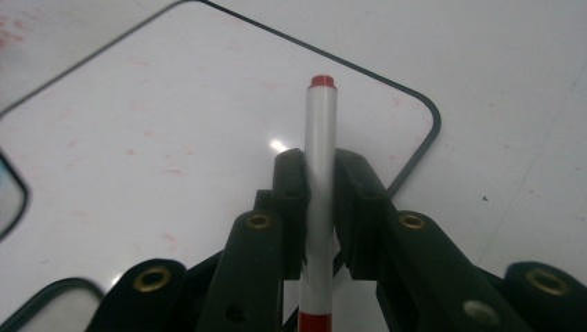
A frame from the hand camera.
measured depth of point column 449, row 285 (metres)	0.051
measured depth of the white marker at column 319, row 139 (metres)	0.092
measured depth of point column 529, row 75 (metres)	0.157
measured depth of point column 36, row 198 (metres)	0.142
measured depth of point column 330, row 216 (metres)	0.093
measured depth of point column 177, row 49 (metres)	0.193
lens-to-point column 87, row 54 distance (metres)	0.205
